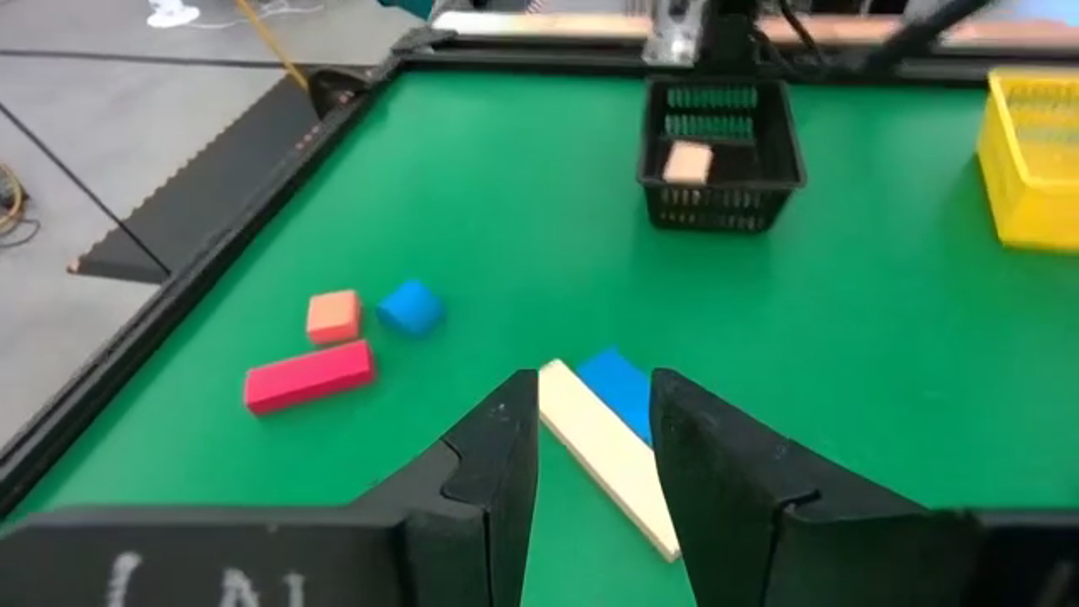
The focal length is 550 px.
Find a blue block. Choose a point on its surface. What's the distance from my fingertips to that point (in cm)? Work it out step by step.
Where the fingertips would meet: at (594, 404), depth ≈ 11.0 cm
Blue block: at (617, 388), depth ≈ 30.7 cm
Ahead = object depth - fingertip depth = 30.7 - 11.0 = 19.7 cm
Right of the fingertips ≈ 3.1 cm
Down from the fingertips ≈ 2.6 cm
Total distance = sqrt(ahead^2 + right^2 + down^2) = sqrt(19.7^2 + 3.1^2 + 2.6^2) = 20.1 cm
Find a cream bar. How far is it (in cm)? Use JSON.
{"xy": [604, 452], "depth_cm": 27.9}
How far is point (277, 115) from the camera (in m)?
2.56
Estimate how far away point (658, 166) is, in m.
0.45
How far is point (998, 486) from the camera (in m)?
0.26
